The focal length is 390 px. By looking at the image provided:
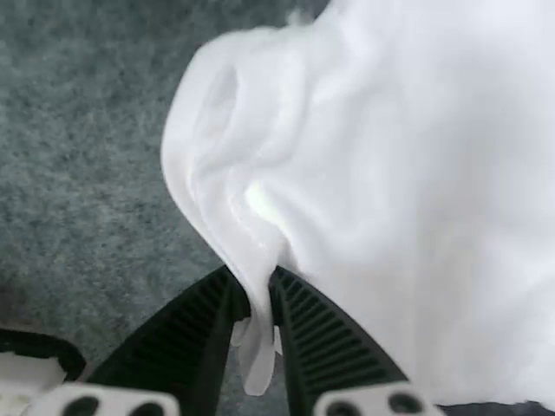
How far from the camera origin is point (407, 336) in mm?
155

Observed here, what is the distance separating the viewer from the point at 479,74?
127 millimetres

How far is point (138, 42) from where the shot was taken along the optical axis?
120 millimetres

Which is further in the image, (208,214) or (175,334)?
(208,214)

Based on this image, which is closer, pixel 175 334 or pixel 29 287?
pixel 175 334

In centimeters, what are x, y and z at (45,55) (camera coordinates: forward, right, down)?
(11.9, -6.9, -4.5)

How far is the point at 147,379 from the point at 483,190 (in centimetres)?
12.4

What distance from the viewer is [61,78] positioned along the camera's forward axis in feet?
0.397

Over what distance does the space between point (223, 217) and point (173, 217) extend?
1.9cm

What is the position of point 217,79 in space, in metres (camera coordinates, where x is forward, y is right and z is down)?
(0.119, -0.017, -0.038)

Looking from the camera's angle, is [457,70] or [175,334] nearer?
[175,334]

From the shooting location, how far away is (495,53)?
4.92 inches

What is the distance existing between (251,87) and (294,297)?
6.4cm

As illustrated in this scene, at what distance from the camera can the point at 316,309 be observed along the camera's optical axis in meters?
0.108

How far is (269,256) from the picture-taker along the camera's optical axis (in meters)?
0.132

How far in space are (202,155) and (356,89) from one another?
0.173ft

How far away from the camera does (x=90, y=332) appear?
152 mm

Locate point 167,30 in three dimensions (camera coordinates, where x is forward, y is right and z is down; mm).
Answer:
(120, -32, -53)

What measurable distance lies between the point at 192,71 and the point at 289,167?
43 millimetres

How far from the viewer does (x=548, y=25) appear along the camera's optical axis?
0.400ft

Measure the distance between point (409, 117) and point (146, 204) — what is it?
93mm
